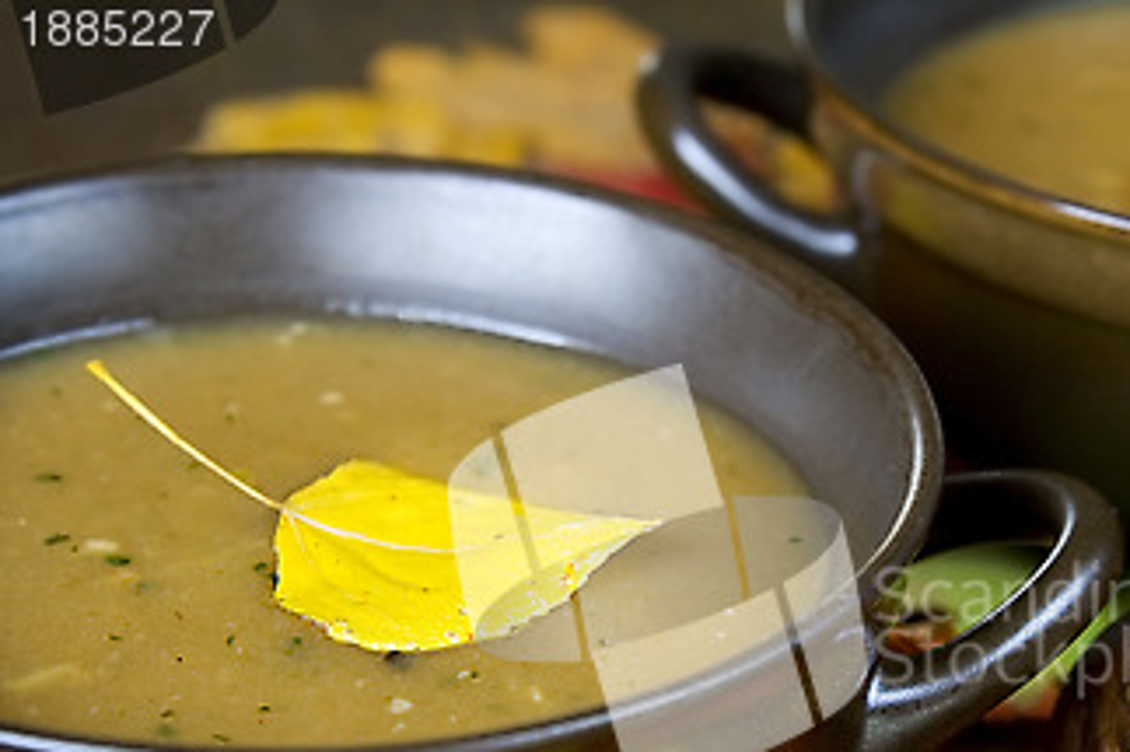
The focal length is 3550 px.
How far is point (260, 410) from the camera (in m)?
0.478
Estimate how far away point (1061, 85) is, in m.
0.587
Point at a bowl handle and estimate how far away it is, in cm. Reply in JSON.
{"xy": [1002, 634], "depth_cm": 43.2}
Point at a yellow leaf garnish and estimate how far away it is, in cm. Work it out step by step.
Position in the image: (418, 550)
Endpoints: (89, 369), (578, 585)
Span in the image = √((578 - 89)² + (585 - 369)²) = 535 px
True span ≈ 6.7 cm
Distance = focal length × true span / span in the image = 3550 × 6.7 / 535 = 44.5 cm
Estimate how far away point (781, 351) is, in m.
0.483
